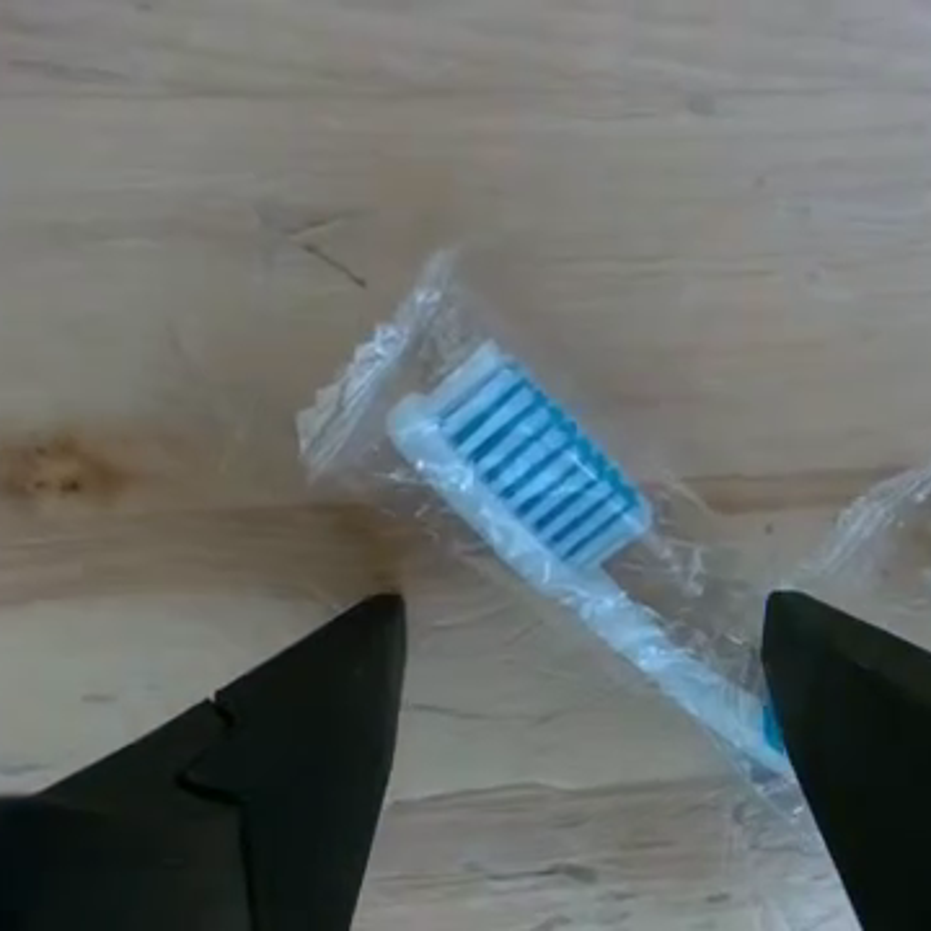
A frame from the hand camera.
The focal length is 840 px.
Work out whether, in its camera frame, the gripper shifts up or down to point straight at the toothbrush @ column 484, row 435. I'd say up.
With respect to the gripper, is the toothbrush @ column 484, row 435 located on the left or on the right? Left for the toothbrush @ column 484, row 435.
